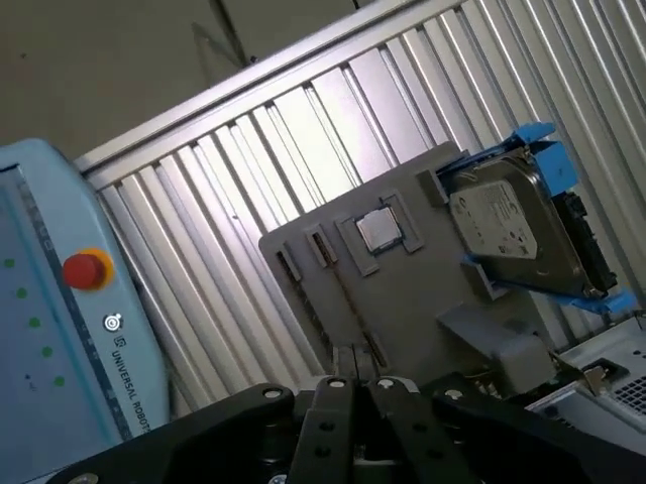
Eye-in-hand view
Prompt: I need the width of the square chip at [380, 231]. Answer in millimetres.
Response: 34

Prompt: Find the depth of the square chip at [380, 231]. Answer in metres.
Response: 0.359

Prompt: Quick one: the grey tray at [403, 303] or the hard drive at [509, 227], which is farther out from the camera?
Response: grey tray

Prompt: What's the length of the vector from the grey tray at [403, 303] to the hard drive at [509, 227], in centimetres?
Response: 13.0

